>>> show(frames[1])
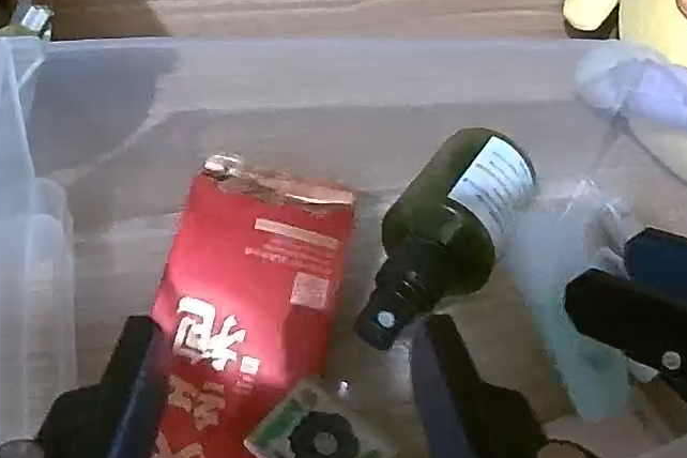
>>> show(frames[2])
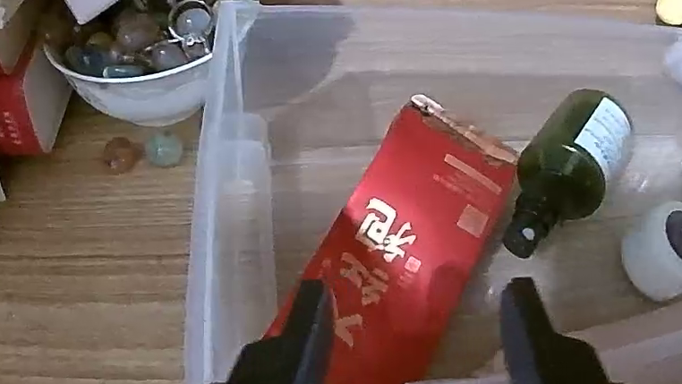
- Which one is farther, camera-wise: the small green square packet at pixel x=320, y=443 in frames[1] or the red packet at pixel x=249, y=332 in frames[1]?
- The red packet, by depth.
